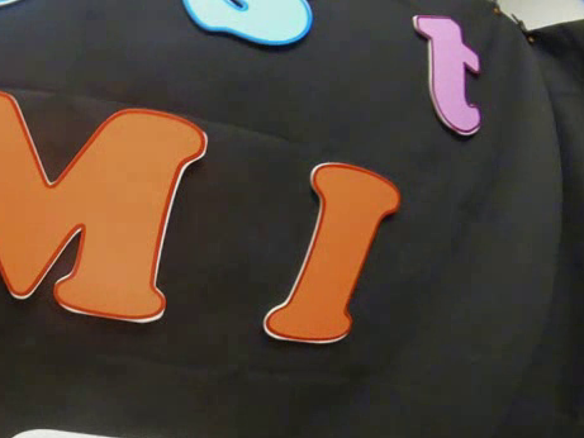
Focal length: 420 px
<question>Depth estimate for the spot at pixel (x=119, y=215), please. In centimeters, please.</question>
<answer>46.4 centimeters</answer>
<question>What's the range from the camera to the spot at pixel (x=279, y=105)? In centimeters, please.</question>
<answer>55.7 centimeters</answer>
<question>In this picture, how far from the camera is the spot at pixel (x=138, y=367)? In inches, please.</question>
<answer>19.8 inches</answer>
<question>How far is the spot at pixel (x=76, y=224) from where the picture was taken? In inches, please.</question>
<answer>17.3 inches</answer>
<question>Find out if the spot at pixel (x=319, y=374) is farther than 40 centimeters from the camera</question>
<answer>yep</answer>
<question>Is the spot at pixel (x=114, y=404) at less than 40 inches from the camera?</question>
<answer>yep</answer>
